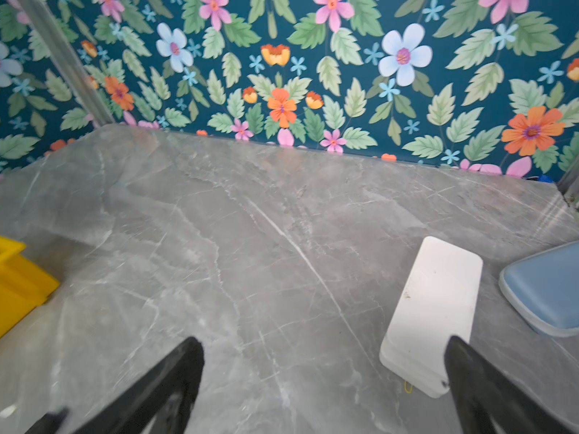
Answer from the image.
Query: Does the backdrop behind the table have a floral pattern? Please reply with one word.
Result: Yes
Query: Could you estimate how far the white box located at <432, 311> is from the camera?
Result: Approximately 8.8 inches.
Query: What's the z-distance of the spot at pixel <410, 312> from the camera?
Result: Approximately 8.9 inches.
Query: What depth does the camera see the spot at pixel <474, 205> at?
Result: Approximately 15.0 inches.
Query: How far from the camera would you say the spot at pixel <42, 243> is?
Result: Approximately 18.0 inches.
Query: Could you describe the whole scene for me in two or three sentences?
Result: A grey, marble-patterned surface holds a white rounded rectangular object, a blue rounded item at the right edge and part of something yellow at the left edge. Behind it is a dark teal backdrop covered in colourful flowers and green leaves. Two dark, blurry gripper fingers reach in from the bottom of the view.
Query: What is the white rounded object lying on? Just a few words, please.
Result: A grey marble-patterned surface
